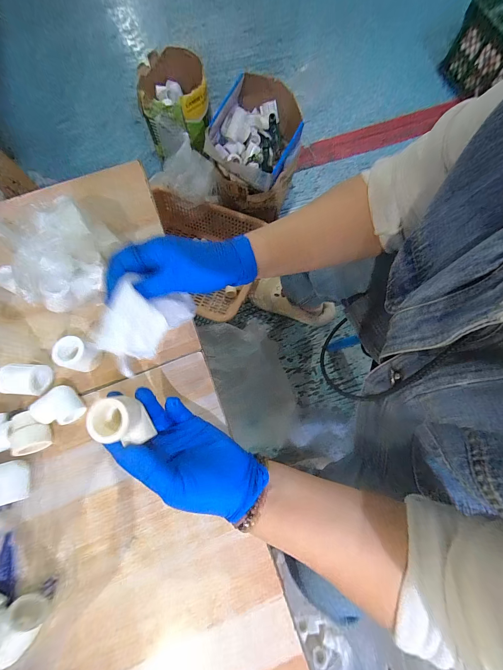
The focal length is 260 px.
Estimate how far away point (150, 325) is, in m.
0.233
